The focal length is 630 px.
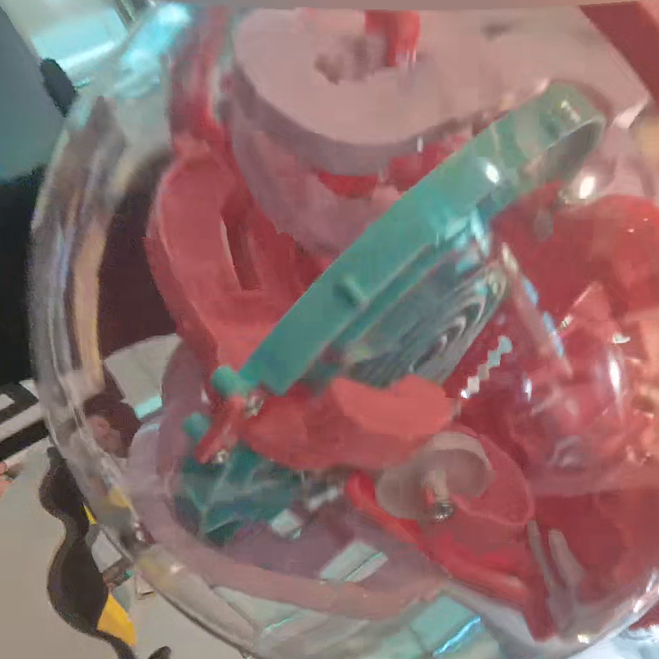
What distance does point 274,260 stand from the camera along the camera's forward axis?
0.339ft

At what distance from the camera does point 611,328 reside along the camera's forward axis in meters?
0.091

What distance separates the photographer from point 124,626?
198.8 cm

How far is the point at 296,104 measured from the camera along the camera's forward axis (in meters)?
0.100

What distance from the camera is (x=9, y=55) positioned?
13.023 feet

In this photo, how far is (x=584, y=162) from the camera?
92mm

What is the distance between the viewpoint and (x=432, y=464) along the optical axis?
0.316 feet

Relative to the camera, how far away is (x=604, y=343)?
92mm
